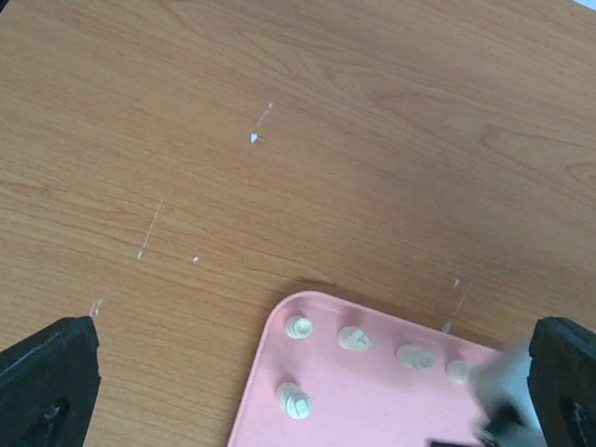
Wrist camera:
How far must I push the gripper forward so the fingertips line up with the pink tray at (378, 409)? 0.179m
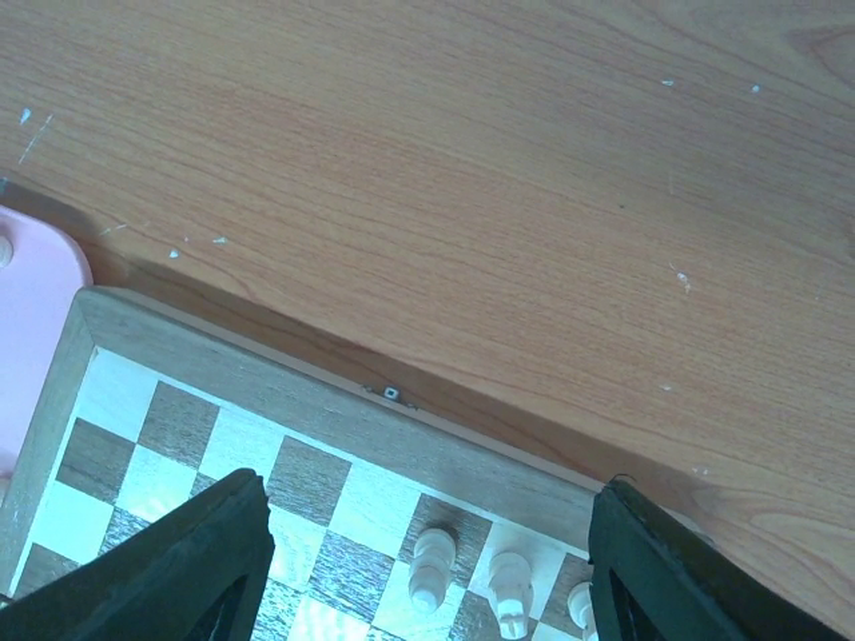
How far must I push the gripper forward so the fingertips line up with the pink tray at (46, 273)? 0.165m
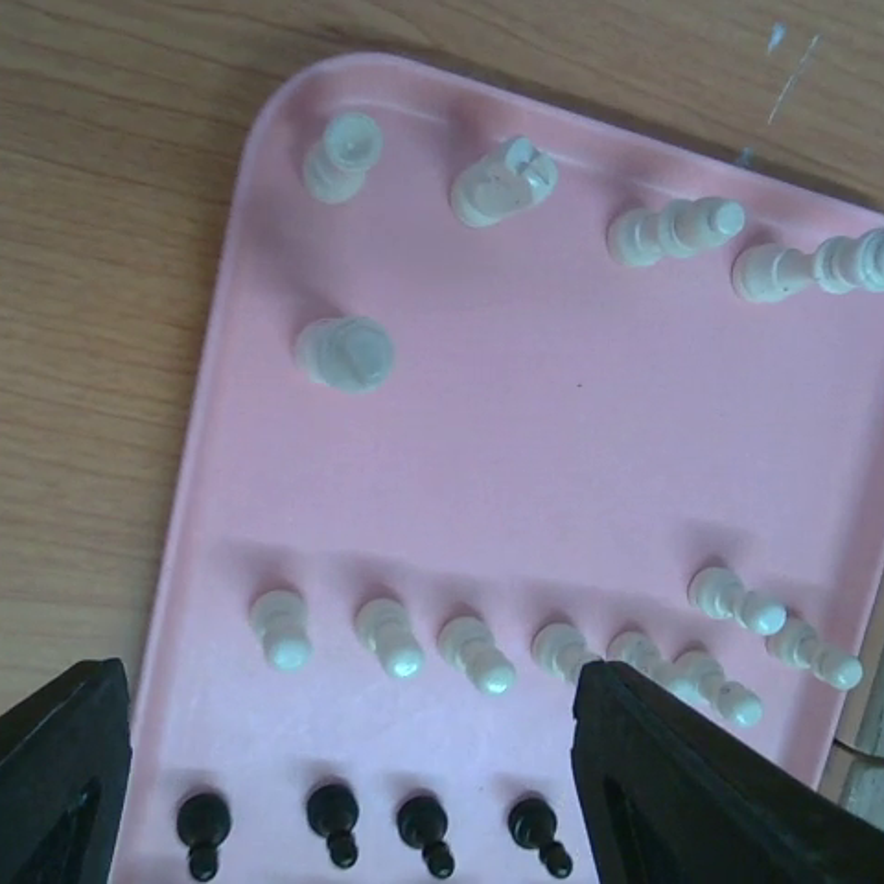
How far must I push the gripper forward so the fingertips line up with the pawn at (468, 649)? 0.091m
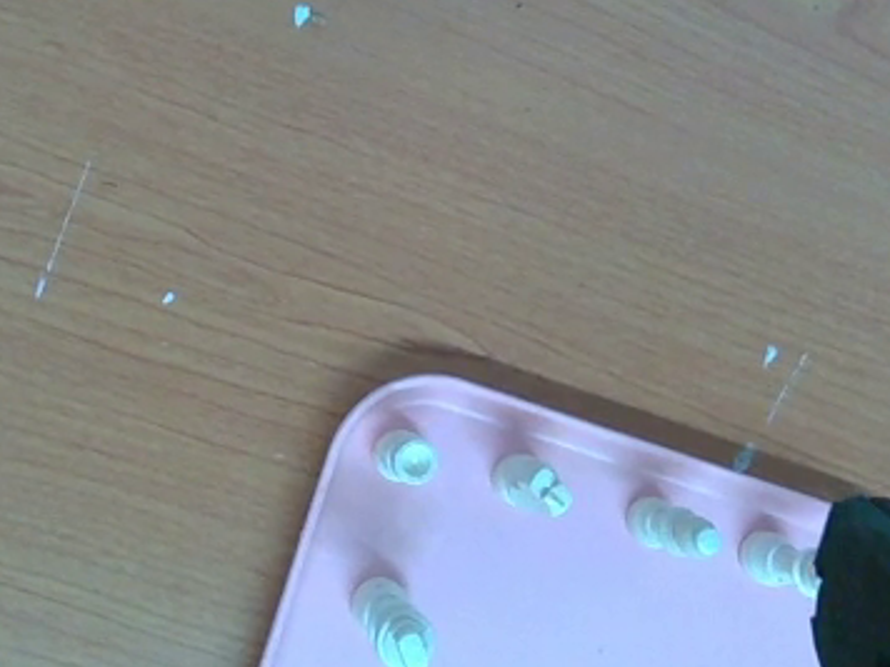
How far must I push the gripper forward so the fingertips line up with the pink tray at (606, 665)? 0.154m
